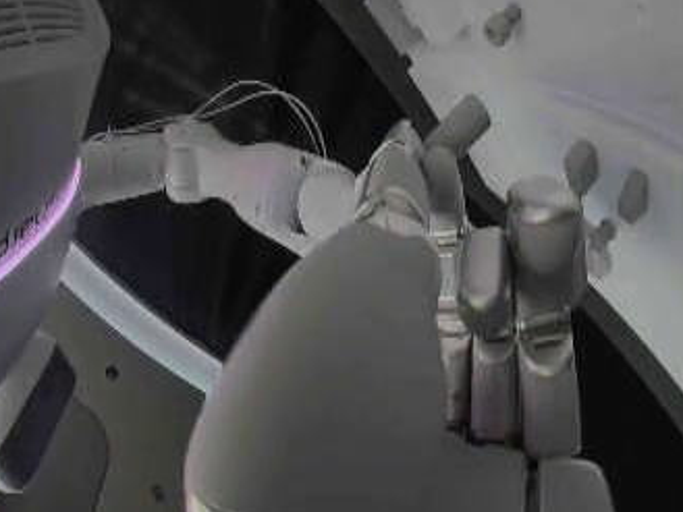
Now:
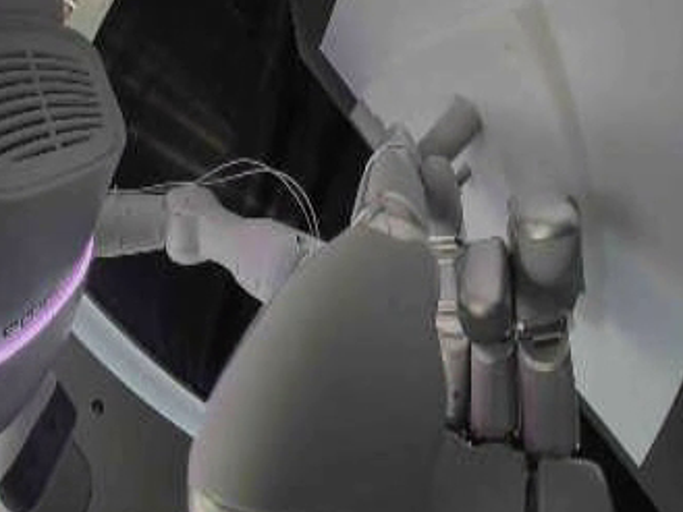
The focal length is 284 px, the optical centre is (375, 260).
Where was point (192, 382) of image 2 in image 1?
[204, 339]
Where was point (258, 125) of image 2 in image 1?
[261, 68]
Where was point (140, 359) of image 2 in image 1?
[151, 321]
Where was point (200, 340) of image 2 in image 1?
[210, 296]
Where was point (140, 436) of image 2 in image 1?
[153, 397]
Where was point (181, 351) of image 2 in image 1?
[192, 308]
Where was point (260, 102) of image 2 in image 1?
[262, 45]
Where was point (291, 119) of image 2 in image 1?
[296, 60]
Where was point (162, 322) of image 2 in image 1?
[172, 280]
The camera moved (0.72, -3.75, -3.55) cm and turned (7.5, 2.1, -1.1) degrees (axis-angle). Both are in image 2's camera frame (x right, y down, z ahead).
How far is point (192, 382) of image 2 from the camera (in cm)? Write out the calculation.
Same point in image 1: (204, 339)
Lens distortion: too large to triangulate
Estimated depth: about 157.4 cm
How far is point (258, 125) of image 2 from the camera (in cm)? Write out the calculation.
Same point in image 1: (261, 68)
Lens distortion: too large to triangulate
Estimated depth: about 105.9 cm
